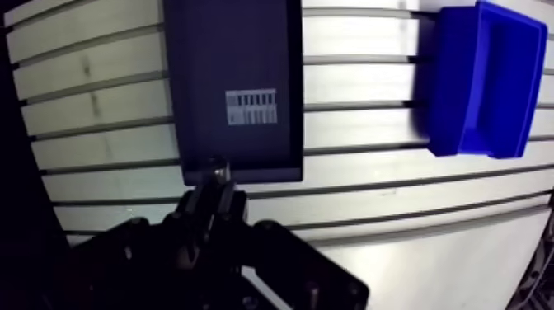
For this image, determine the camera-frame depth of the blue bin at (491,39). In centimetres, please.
Around 28.8 cm.

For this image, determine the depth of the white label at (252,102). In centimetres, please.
Around 31.5 cm.

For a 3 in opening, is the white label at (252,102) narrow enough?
yes

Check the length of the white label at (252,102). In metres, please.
Roughly 0.050 m at its longest.

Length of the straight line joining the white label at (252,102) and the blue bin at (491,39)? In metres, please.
Best guess: 0.294 m.

